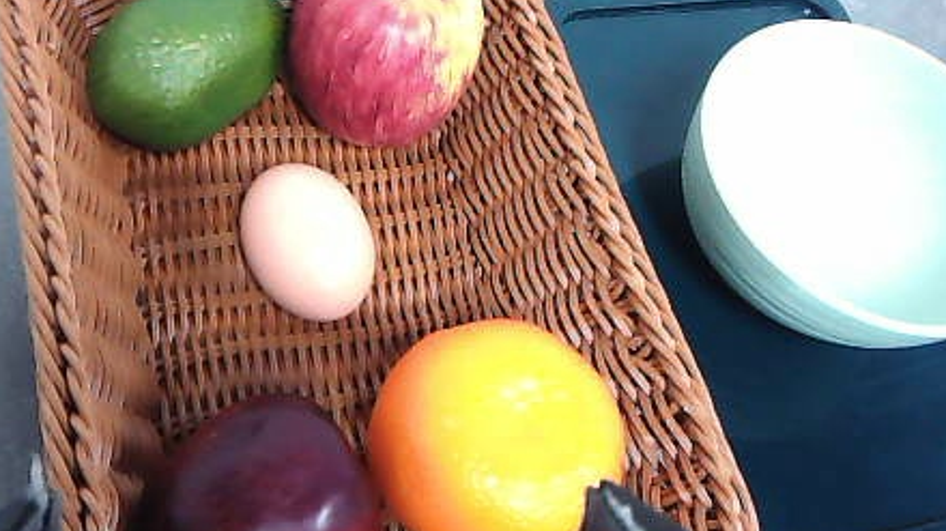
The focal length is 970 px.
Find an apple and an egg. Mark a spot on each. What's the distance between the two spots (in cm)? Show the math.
Apple: pixel (388, 33), depth: about 33.4 cm
Egg: pixel (308, 241), depth: about 32.5 cm
Difference in the image plane: about 7.7 cm
Depth difference = 33.4 - 32.5 = 0.9 cm
Total distance = sqrt(difference in the image plane^2 + depth difference^2) = sqrt(7.7^2 + 0.9^2) = 7.8 cm
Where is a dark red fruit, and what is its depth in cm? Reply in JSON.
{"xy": [263, 510], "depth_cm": 26.2}
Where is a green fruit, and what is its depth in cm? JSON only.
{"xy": [185, 56], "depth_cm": 33.6}
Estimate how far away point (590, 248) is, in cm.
33.7
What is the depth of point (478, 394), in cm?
28.8
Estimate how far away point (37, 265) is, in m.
0.29
